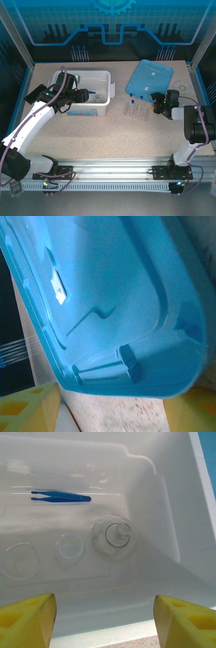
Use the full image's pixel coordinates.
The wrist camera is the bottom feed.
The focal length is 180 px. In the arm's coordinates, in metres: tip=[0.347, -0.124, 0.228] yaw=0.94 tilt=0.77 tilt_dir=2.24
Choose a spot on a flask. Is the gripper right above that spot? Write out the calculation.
Flask: pixel (114, 537)
Spot straight below the gripper: (72, 592)
Gap right in the picture: about 0.053 m
Gap up in the picture: about 0.080 m
Picture right, in the arm's axes = (cos(yaw), sin(yaw)) = (cos(0.94), sin(0.94)) = (0.590, 0.808)
Picture up, in the arm's axes = (-sin(yaw), cos(yaw)) = (-0.808, 0.590)
Move = gap right * picture right + gap up * picture up = 0.053 * (0.590, 0.808) + 0.080 * (-0.808, 0.590) = (-0.033, 0.090) m
Target = tip + move = (0.347, -0.124) + (-0.033, 0.090) = (0.314, -0.034) m
Length of the move = sqrt((-0.033)^2 + 0.090^2) = 0.096 m
Lined up (within 0.02 m)? 0.096 >= 0.02, so no
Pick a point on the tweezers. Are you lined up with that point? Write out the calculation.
Tweezers: pixel (60, 497)
Spot straight below the gripper: (72, 592)
Gap right in the picture: about -0.030 m
Gap up in the picture: about 0.165 m
Picture right, in the arm's axes = (cos(yaw), sin(yaw)) = (cos(0.94), sin(0.94)) = (0.590, 0.808)
Picture up, in the arm's axes = (-sin(yaw), cos(yaw)) = (-0.808, 0.590)
Move = gap right * picture right + gap up * picture up = -0.030 * (0.590, 0.808) + 0.165 * (-0.808, 0.590) = (-0.151, 0.073) m
Target = tip + move = (0.347, -0.124) + (-0.151, 0.073) = (0.196, -0.051) m
Length of the move = sqrt((-0.151)^2 + 0.073^2) = 0.168 m
Lined up (within 0.02 m)? 0.168 >= 0.02, so no
